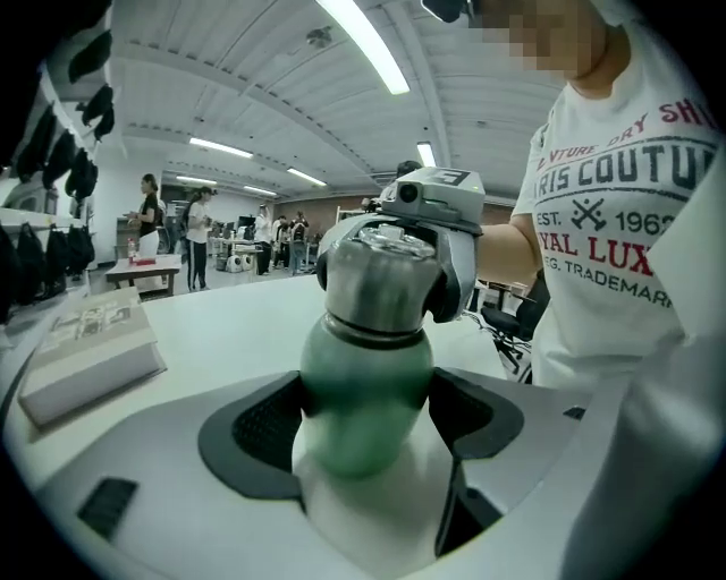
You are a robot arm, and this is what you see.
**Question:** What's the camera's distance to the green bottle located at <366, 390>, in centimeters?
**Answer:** 7.8 cm.

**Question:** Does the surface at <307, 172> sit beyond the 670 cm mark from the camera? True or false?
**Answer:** False.

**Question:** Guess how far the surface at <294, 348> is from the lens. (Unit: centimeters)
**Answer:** 21.8 cm.

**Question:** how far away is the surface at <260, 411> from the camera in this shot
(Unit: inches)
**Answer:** 2.5 in.

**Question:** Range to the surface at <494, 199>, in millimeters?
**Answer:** 3303 mm.

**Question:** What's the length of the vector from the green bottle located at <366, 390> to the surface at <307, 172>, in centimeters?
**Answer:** 537.1 cm.

